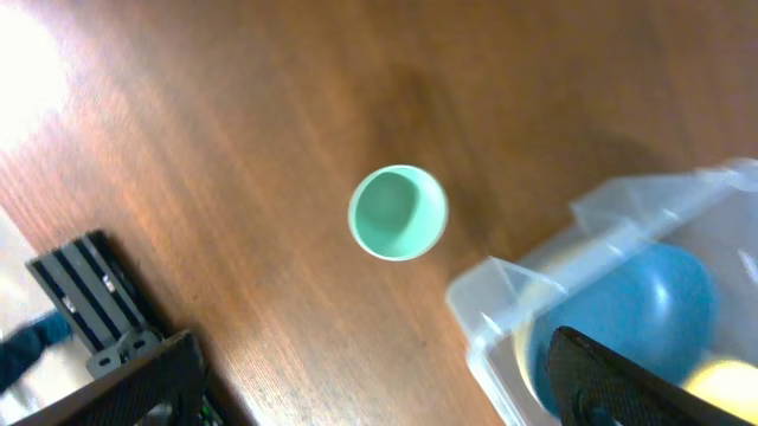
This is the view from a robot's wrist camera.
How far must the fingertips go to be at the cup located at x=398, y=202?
about 11.5 inches
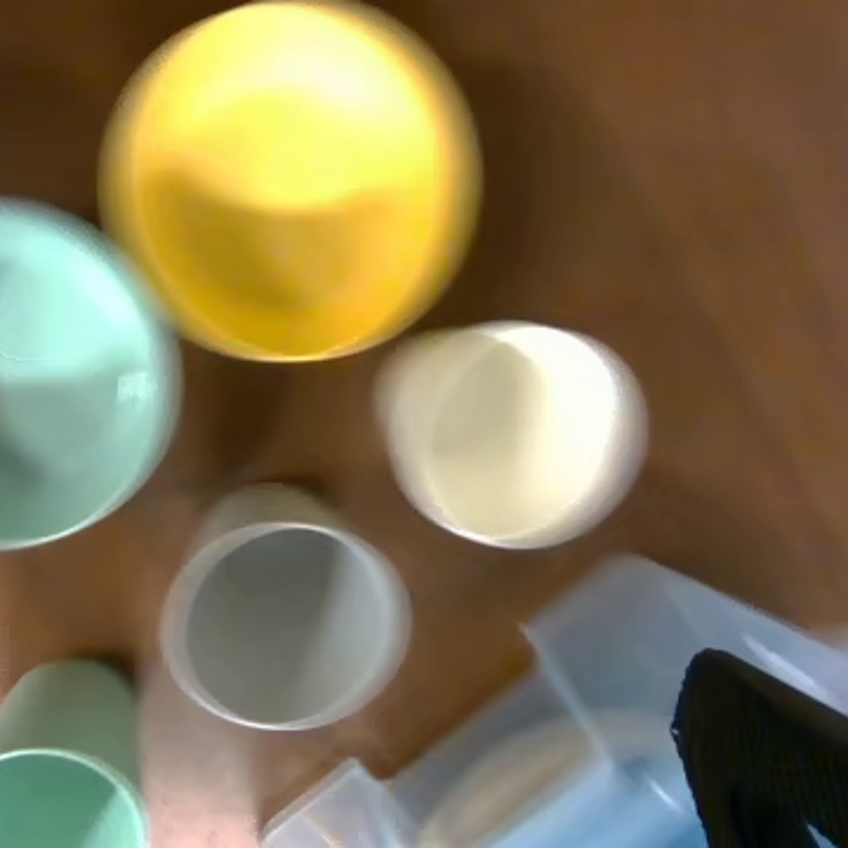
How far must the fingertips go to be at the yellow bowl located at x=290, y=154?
about 9.7 inches
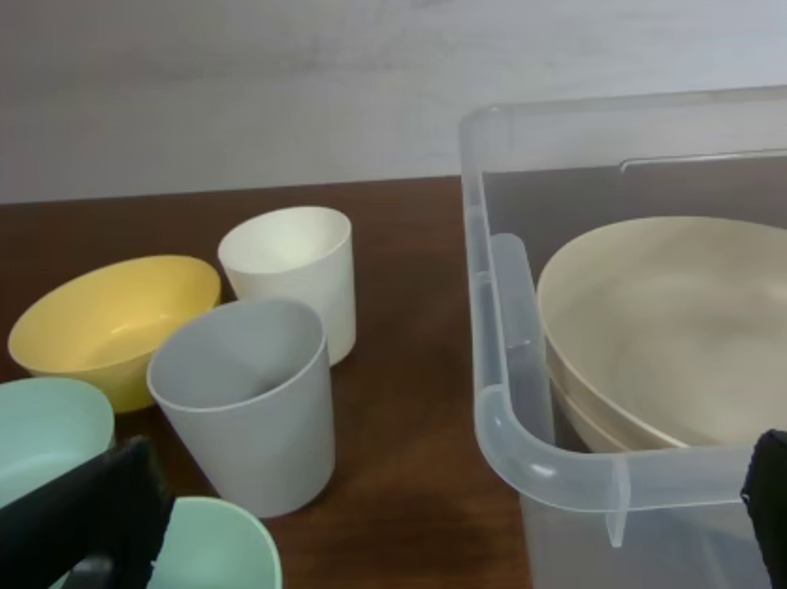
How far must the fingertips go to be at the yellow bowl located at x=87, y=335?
about 15.3 inches
